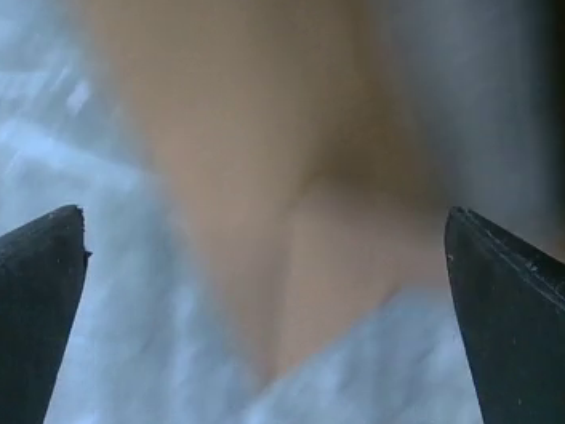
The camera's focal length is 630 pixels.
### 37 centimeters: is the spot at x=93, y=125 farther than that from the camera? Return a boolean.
False

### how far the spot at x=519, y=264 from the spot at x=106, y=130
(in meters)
0.198 meters

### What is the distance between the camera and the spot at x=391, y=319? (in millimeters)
320 millimeters

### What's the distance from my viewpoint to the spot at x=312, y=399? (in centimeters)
31.7 centimeters

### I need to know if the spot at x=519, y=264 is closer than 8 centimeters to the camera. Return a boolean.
False

